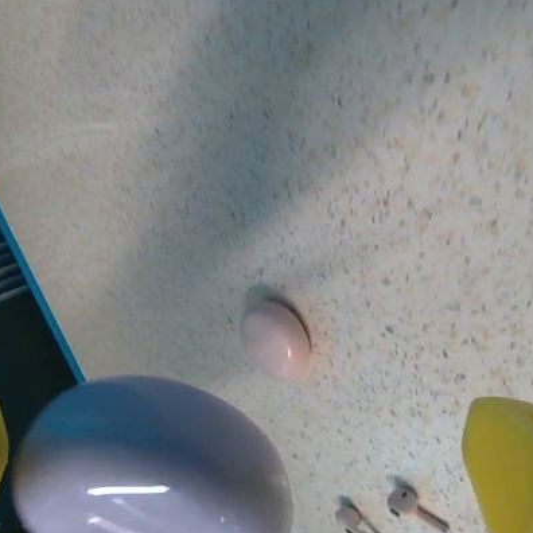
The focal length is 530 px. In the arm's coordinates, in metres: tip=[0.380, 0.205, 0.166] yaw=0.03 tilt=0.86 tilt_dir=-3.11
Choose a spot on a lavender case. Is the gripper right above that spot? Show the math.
Lavender case: pixel (150, 466)
Spot straight below the gripper: (233, 424)
Offset right in the image ~ 0.001 m
Offset up in the image ~ 0.004 m
Image right, in the arm's axes = (cos(yaw), sin(yaw)) = (cos(0.03), sin(0.03)) = (1.000, 0.030)
Image up, in the arm's axes = (-sin(yaw), cos(yaw)) = (-0.030, 1.000)
Move = offset right * image right + offset up * image up = 0.001 * (1.000, 0.030) + 0.004 * (-0.030, 1.000) = (0.001, 0.004) m
Goal = tip + move = (0.380, 0.205) + (0.001, 0.004) = (0.381, 0.209) m
Distance to move = sqrt(0.001**2 + 0.004**2) = 0.004 m
Lined up (within 0.02 m)? 0.004 < 0.02, so yes
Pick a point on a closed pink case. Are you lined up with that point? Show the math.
Closed pink case: pixel (275, 339)
Spot straight below the gripper: (233, 424)
Offset right in the image ~ -0.121 m (measured parallel to the ground, though from here the point appears right of the landing spot)
Offset up in the image ~ -0.124 m (measured parallel to the ground, though from here the point appears above the landing spot)
Image right, in the arm's axes = (cos(yaw), sin(yaw)) = (cos(0.03), sin(0.03)) = (1.000, 0.030)
Image up, in the arm's axes = (-sin(yaw), cos(yaw)) = (-0.030, 1.000)
Move = offset right * image right + offset up * image up = -0.121 * (1.000, 0.030) + (-0.124) * (-0.030, 1.000) = (-0.117, -0.128) m
Goal = tip + move = (0.380, 0.205) + (-0.117, -0.128) = (0.263, 0.077) m
Distance to move = sqrt((-0.117)**2 + (-0.128)**2) = 0.173 m
Lined up (within 0.02 m)? 0.173 >= 0.02, so no
